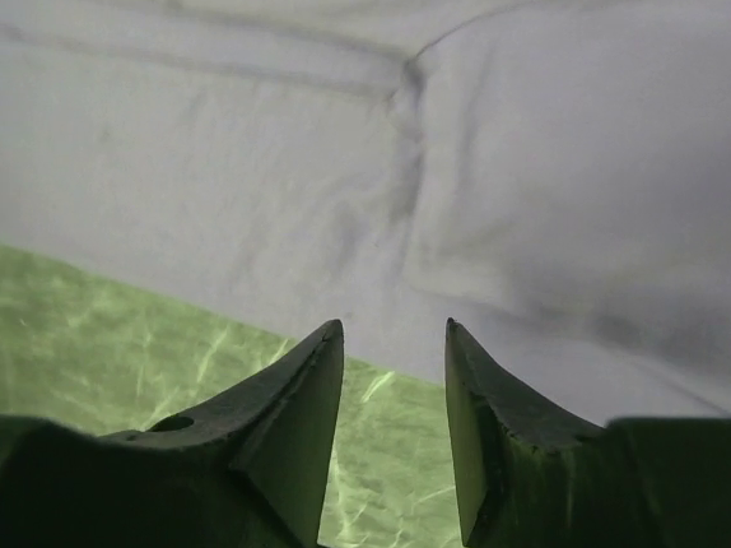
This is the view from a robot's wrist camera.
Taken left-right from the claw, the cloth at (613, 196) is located 81 mm right.
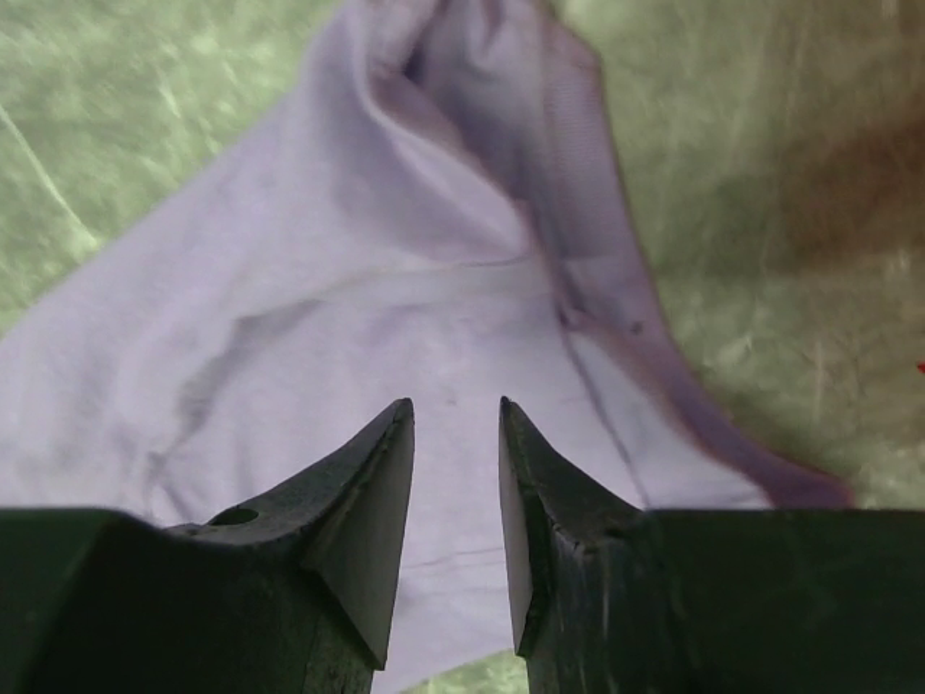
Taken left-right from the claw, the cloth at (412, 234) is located 15 mm left.
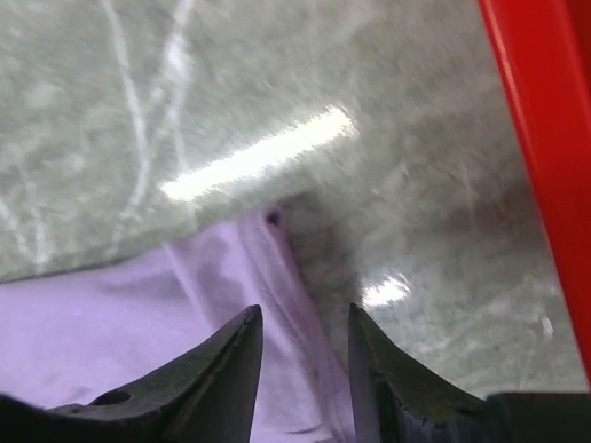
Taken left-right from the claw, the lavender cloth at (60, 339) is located 144 mm left.
